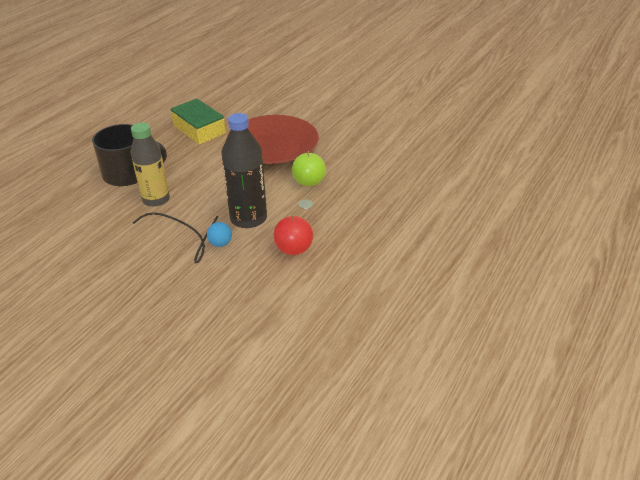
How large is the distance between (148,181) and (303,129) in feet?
1.124

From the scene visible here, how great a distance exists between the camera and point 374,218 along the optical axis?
108.9cm

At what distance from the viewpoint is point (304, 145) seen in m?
1.249

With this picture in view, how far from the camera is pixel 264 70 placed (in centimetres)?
151.6

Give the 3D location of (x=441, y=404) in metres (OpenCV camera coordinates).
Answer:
(0.151, 0.205, 0.806)

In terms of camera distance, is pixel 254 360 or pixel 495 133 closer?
pixel 254 360

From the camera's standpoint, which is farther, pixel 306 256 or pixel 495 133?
pixel 495 133

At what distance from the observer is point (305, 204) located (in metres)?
1.118

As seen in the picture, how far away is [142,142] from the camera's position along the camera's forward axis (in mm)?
1048

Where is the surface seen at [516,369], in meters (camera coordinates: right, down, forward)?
(0.257, 0.169, 0.845)

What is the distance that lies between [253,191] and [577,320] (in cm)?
51.9

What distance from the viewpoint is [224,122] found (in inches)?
50.63

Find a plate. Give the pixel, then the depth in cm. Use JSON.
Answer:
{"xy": [282, 137], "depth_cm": 128.1}

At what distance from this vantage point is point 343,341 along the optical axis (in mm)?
885

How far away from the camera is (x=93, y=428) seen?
0.785 m

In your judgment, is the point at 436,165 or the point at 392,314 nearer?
the point at 392,314

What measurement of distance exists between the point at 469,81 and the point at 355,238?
612mm

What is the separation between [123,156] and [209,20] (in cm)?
76.5
